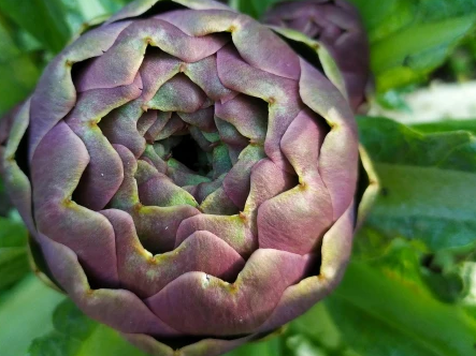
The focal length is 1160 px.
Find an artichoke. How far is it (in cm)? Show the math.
Location: (188, 174)
Opposite edges: (40, 80), (340, 273)
Size in the image = sqrt((340 - 40)^2 + (273 - 80)^2) = 357 px
Physical size ≈ 8.5 cm
Distance = focal length * physical size / size in the image = 1160 * 8.5 / 357 = 27.6 cm
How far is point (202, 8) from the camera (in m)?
0.294
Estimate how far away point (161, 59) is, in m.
0.284
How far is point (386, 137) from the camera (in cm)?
31.8
